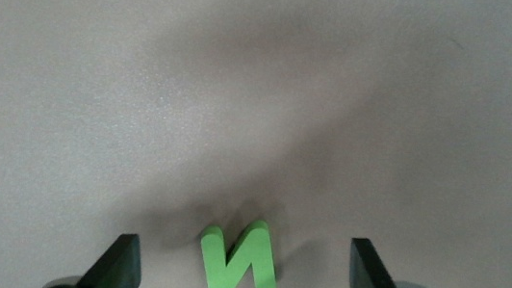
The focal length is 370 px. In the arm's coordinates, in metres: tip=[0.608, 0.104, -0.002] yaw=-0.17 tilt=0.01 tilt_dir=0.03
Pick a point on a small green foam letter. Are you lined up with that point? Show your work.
Small green foam letter: at (253, 246)
Going straight down, the gripper lands at: (245, 257)
Offset right in the picture ≈ 0.004 m
Offset up in the picture ≈ 0.007 m
Picture right, in the arm's axes = (cos(yaw), sin(yaw)) = (cos(-0.17), sin(-0.17)) = (0.986, -0.169)
Picture up, in the arm's axes = (-sin(yaw), cos(yaw)) = (0.169, 0.986)
Move = offset right · picture right + offset up · picture up = 0.004 · (0.986, -0.169) + 0.007 · (0.169, 0.986) = (0.005, 0.006) m
Target = tip + move = (0.608, 0.104) + (0.005, 0.006) = (0.613, 0.110) m
Length of the move = √(0.005² + 0.006²) = 0.008 m
Lined up (within 0.02 m)? 0.008 < 0.02, so yes
